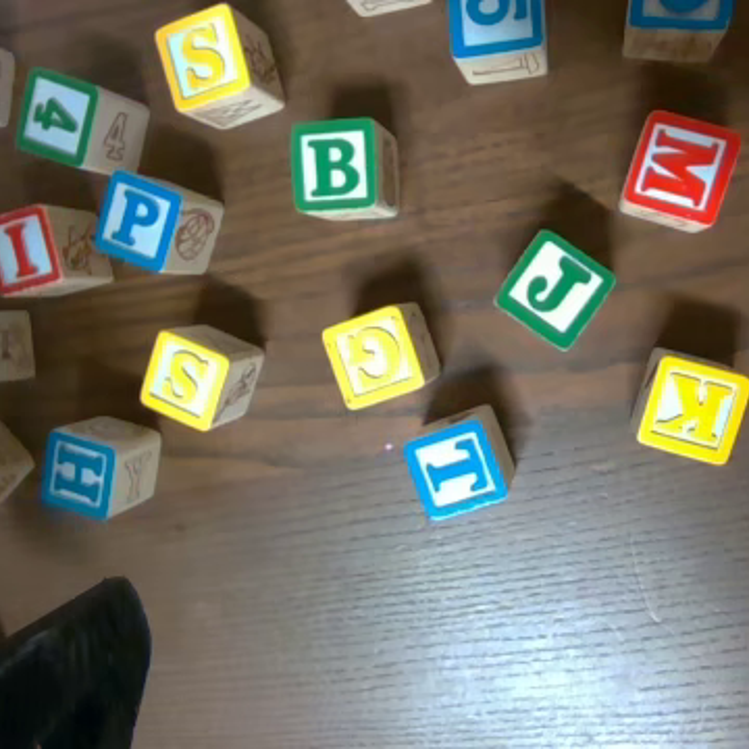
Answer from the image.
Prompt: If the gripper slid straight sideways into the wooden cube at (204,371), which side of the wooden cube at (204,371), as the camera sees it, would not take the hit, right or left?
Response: Left.

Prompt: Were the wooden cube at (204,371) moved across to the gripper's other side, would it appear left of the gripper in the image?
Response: No.

